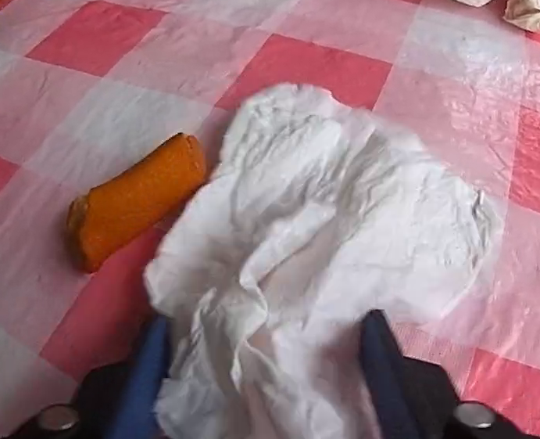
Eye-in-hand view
<question>how far away is pixel 18,83 from the camera in this shot</question>
<answer>The range from the camera to pixel 18,83 is 19.4cm.</answer>
<question>What distance is there between pixel 505,150 and pixel 453,363?</question>
<answer>Pixel 505,150 and pixel 453,363 sit about 8.3cm from each other.</answer>
<question>What's the depth of pixel 435,160 in this frame?</question>
<answer>The estimated depth of pixel 435,160 from the camera is 15.0cm.</answer>
<question>Can you tell how much farther the camera is from pixel 386,48 than from pixel 505,150?</question>
<answer>The distance from the camera to pixel 386,48 exceeds that to pixel 505,150 by 3.5cm.</answer>
<question>How far is pixel 488,217 from me, looking through this camera?</question>
<answer>The distance between the camera and pixel 488,217 comes out to 14.3cm.</answer>
